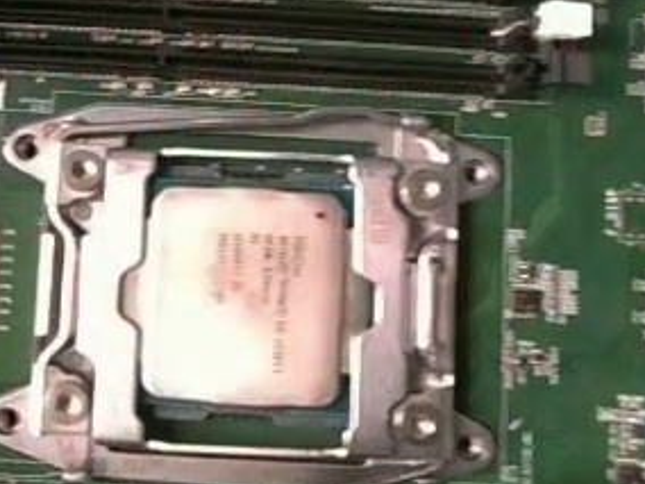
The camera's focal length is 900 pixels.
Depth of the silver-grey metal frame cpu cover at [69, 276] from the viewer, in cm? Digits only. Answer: 17.8
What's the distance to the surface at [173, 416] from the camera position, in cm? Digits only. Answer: 18.2
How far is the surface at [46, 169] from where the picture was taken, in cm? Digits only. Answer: 18.1
